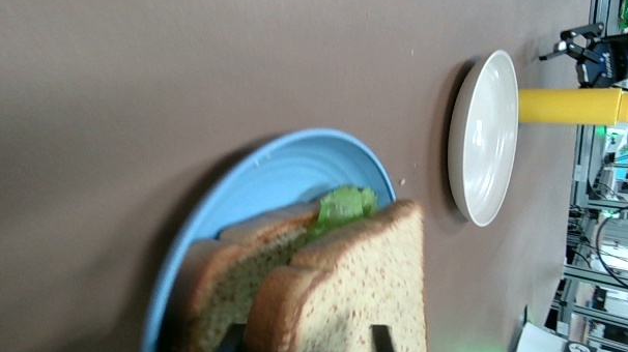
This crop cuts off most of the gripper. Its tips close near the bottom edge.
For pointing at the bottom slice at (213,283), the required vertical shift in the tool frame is up.
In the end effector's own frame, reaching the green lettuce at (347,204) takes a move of 1.8 cm right, 4.8 cm up and 8.1 cm forward.
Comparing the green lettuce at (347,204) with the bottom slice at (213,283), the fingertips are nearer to the bottom slice.
